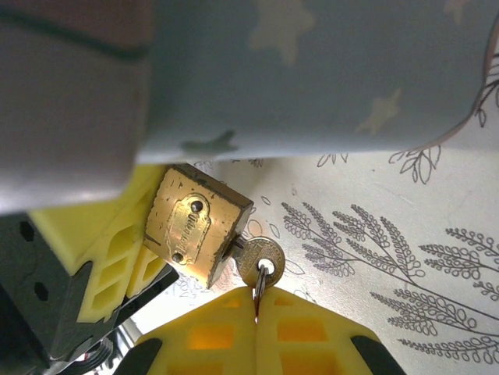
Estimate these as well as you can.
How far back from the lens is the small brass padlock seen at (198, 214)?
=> 8.2 cm
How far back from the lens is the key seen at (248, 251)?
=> 8.9 cm
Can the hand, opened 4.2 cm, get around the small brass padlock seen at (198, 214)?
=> yes
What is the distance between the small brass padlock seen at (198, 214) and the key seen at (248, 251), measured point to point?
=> 1.9 cm
